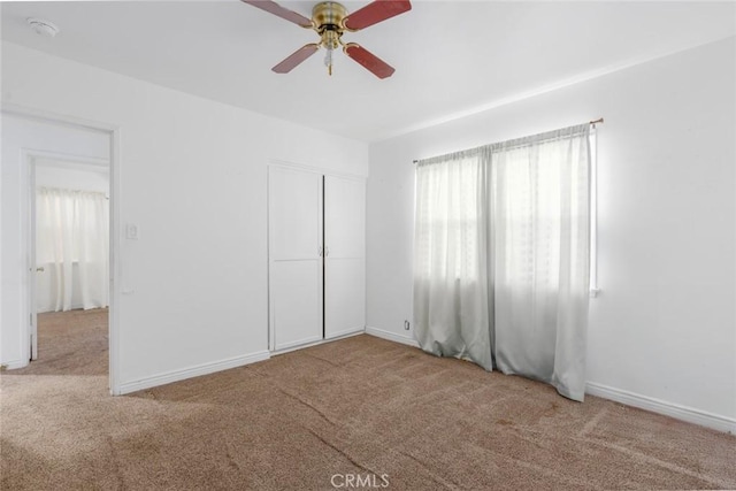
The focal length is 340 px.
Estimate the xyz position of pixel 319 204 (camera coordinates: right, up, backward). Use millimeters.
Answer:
(-602, 510, -4234)

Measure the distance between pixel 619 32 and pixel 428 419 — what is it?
9.41ft

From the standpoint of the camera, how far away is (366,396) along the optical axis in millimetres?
2779

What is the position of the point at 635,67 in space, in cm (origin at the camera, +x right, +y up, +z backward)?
(202, 135, -260)

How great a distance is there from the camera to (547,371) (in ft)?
9.90

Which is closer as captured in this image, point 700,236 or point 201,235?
point 700,236

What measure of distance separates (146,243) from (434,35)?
2760 mm

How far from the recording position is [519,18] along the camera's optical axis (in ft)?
6.82

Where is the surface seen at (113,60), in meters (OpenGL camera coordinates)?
(-1.90, 1.38, -2.56)

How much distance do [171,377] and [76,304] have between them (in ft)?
15.8

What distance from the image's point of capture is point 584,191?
2.78 metres

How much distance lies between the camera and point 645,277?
2562 mm

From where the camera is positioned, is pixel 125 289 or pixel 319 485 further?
pixel 125 289

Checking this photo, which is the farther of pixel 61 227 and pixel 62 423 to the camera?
pixel 61 227

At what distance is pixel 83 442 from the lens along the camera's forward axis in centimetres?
212

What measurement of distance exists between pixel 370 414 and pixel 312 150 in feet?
9.72

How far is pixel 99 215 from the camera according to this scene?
6.42m

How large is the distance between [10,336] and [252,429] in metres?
2.92

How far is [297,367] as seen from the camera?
3.43 metres

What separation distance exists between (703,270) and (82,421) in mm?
4368

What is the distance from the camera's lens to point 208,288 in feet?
10.8

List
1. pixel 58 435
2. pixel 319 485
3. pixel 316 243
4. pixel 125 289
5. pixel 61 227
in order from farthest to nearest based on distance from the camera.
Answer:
1. pixel 61 227
2. pixel 316 243
3. pixel 125 289
4. pixel 58 435
5. pixel 319 485

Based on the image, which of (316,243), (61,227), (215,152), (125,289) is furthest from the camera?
(61,227)
